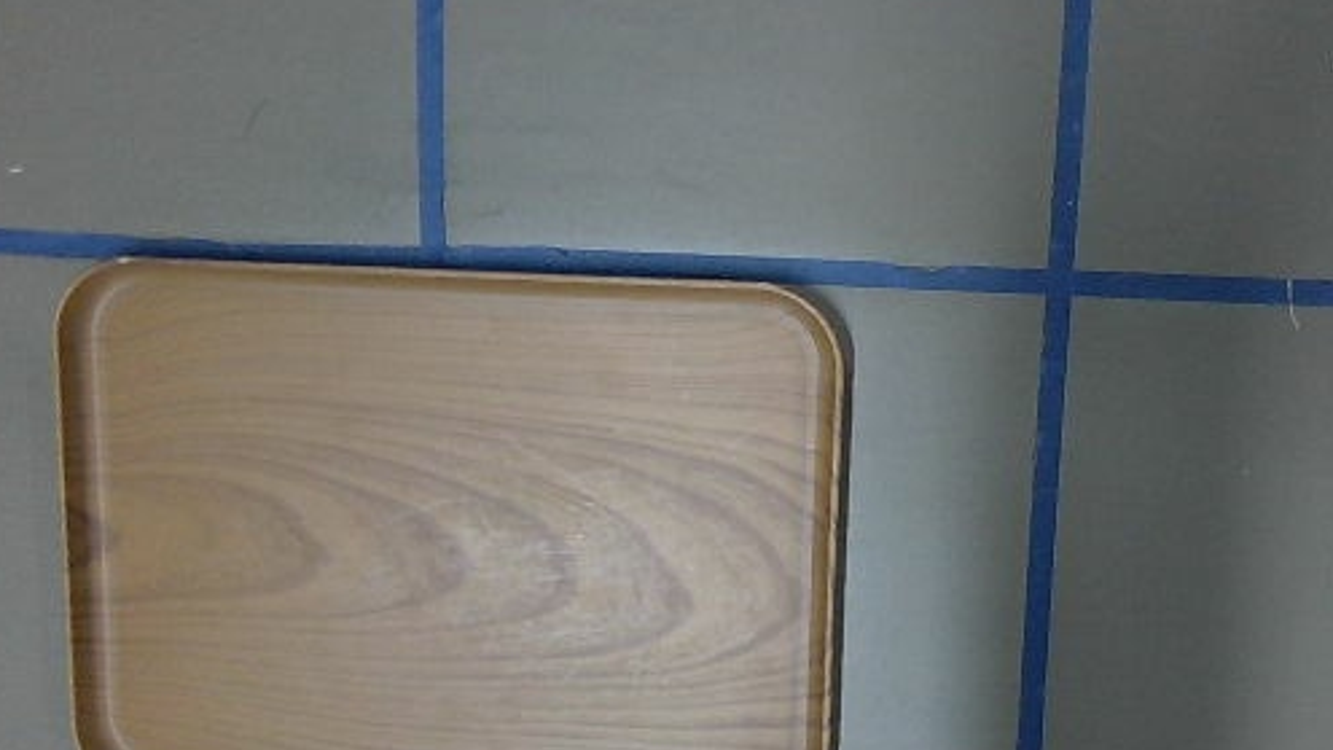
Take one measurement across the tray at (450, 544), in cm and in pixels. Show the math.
Real span ≈ 31.5 cm
Opposite edges: (65, 530), (838, 564)
Span in the image = √((838 - 65)² + (564 - 530)²) = 774 px
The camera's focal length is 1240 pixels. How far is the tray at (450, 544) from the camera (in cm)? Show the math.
Depth = focal length × real span / span in the image = 1240 × 31.5 / 774 = 50.5 cm
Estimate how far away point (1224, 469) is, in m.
0.48
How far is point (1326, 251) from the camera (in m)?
0.47
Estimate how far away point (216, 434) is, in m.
0.50
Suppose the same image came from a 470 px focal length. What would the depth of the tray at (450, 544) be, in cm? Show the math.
Depth = focal length × real span / span in the image = 470 × 31.5 / 774 = 19.1 cm
